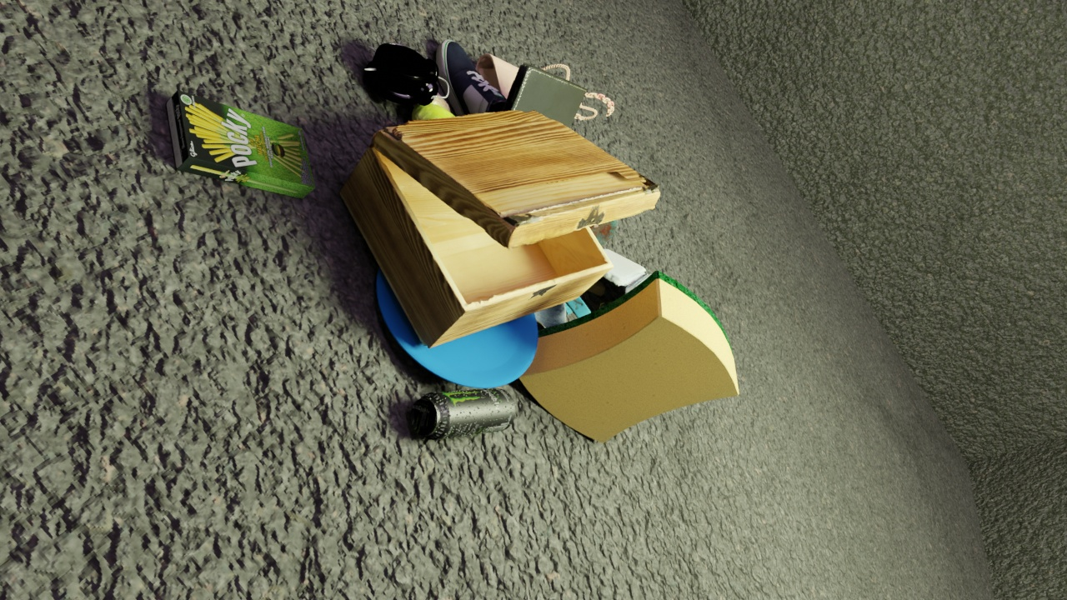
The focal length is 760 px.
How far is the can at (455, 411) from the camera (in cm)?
88.4
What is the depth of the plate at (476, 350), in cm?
95.4
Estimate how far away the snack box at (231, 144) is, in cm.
81.7
